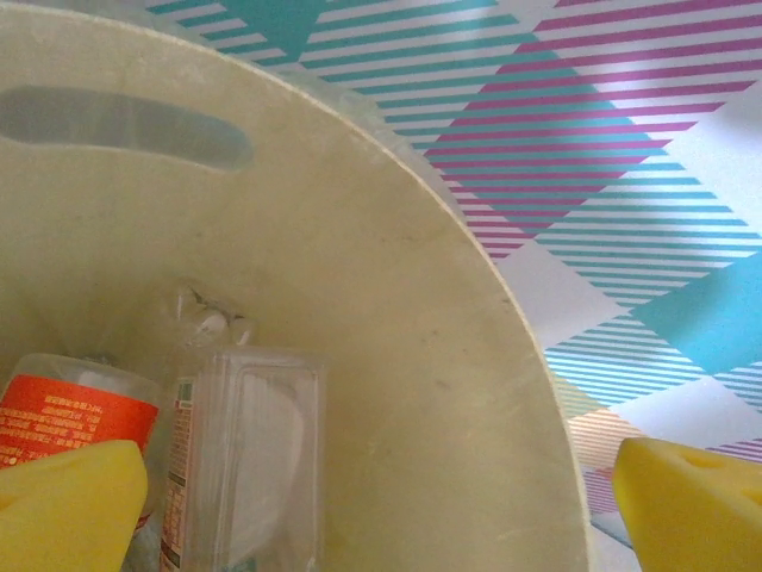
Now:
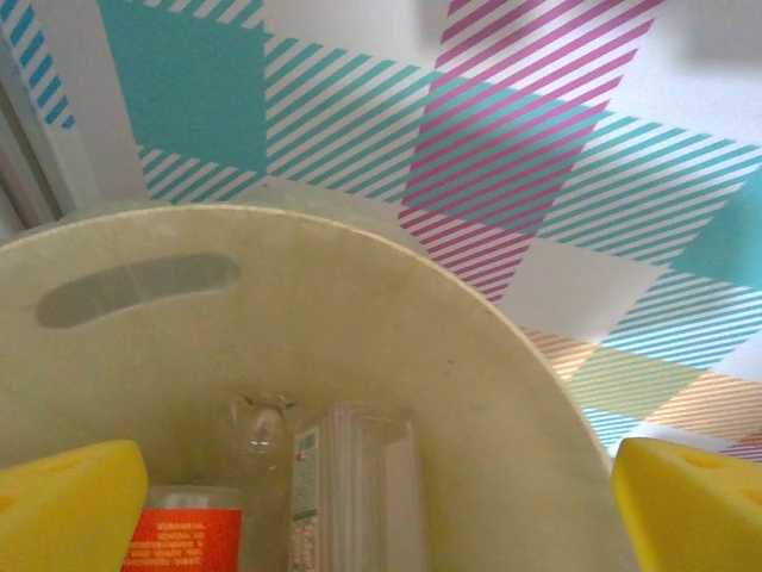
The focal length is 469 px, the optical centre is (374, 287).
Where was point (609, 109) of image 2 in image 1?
[666, 148]
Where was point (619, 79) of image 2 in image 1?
[691, 124]
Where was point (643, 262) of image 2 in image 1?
[610, 299]
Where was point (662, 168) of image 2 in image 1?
[676, 223]
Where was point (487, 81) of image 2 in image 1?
[575, 69]
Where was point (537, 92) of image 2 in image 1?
[614, 102]
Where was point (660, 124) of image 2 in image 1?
[698, 182]
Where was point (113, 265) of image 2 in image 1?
[114, 89]
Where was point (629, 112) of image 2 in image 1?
[680, 160]
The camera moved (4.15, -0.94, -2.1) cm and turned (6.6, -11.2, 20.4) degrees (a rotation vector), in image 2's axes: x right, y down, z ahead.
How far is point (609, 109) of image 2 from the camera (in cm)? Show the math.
In image 1: (666, 148)
Lens distortion: small
With the camera's turn undone = (666, 148) rotated by (-6.6, 11.2, -20.4) degrees = (725, 71)
Disparity in x = 725 − 609 = 116 px
Pixels from centre = 725 − 374 = 351 px
Depth = (focal length × move right − pixels from centre × move ahead) / disparity = (469 × 4.15 − 351 × (-2.1)) / 116 = (1946.35 − (-737.1)) / 116 = 2683.45 / 116 = 23.1 cm
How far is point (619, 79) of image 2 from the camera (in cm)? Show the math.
In image 1: (691, 124)
Lens distortion: small
With the camera's turn undone = (691, 124) rotated by (-6.6, 11.2, -20.4) degrees = (742, 36)
Disparity in x = 742 − 619 = 123 px
Pixels from centre = 742 − 374 = 368 px
Depth = (focal length × move right − pixels from centre × move ahead) / disparity = (469 × 4.15 − 368 × (-2.1)) / 123 = (1946.35 − (-772.8)) / 123 = 2719.15 / 123 = 22.1 cm
